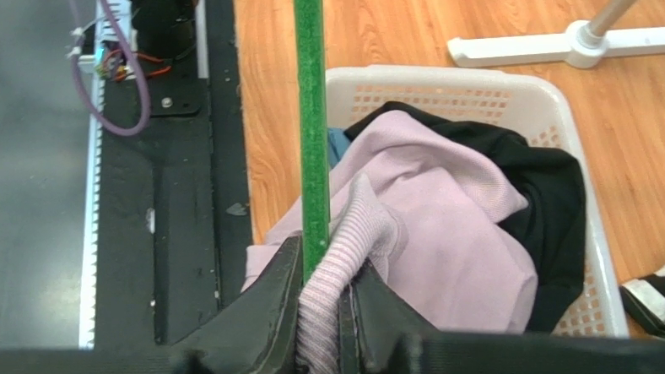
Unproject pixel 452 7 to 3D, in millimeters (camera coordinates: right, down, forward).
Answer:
(160, -241, 730)

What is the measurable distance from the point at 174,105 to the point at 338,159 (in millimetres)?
217

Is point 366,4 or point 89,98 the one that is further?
point 366,4

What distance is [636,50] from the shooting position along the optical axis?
2.374ft

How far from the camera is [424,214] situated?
427mm

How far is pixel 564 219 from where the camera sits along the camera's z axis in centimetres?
49.4

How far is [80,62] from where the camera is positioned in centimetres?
62.1

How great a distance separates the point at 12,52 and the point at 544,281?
0.619m

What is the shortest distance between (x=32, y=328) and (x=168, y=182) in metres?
0.189

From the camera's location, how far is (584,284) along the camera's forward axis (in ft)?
1.616

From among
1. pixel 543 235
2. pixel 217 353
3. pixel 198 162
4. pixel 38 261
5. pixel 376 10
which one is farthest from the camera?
pixel 376 10

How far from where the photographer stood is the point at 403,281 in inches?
16.18

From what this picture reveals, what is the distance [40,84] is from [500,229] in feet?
1.695

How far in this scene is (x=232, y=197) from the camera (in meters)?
0.589

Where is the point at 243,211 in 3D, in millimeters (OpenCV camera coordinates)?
(-96, 26, 584)

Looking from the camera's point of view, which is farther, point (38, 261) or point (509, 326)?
point (38, 261)

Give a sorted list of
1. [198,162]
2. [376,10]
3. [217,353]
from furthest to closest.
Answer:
[376,10]
[198,162]
[217,353]

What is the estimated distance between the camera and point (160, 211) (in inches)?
22.01

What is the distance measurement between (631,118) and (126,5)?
645 mm

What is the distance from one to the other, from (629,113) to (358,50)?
0.351 metres

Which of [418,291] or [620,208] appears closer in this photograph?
[418,291]

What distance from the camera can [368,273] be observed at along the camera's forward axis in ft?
0.370

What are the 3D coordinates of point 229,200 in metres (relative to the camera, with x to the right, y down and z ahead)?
(-0.111, 0.015, 0.587)
